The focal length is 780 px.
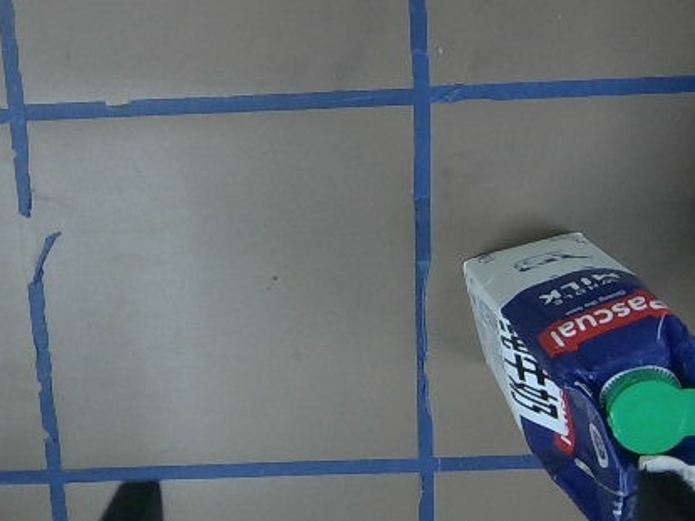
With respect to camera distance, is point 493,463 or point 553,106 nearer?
point 553,106

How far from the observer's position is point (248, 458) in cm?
51.8

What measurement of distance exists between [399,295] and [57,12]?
26.7cm

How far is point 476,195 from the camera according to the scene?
18.70 inches

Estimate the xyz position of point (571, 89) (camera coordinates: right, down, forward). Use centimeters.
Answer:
(13.3, -10.2, 46.0)

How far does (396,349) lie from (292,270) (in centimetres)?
8.3

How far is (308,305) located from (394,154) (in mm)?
109

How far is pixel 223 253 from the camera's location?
484 mm

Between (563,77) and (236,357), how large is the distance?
265 millimetres

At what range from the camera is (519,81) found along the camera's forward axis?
458 mm

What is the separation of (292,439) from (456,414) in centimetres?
10.7

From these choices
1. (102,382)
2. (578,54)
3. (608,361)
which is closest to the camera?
(608,361)

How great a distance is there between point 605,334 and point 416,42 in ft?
0.712

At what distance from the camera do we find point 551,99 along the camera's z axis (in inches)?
18.15

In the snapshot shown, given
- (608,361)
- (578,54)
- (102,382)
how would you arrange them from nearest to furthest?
(608,361) → (578,54) → (102,382)

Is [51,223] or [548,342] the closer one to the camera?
[548,342]

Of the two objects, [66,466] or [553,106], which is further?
[66,466]

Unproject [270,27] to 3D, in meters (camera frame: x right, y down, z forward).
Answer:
(-0.045, -0.137, 0.451)

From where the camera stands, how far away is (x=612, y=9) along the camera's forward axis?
44.8 centimetres

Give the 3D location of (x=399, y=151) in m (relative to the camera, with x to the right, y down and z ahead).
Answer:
(0.031, -0.066, 0.469)

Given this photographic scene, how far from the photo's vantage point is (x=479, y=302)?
44.3 cm

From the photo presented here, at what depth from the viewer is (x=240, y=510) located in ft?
1.729

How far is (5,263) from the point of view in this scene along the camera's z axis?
48.6 cm
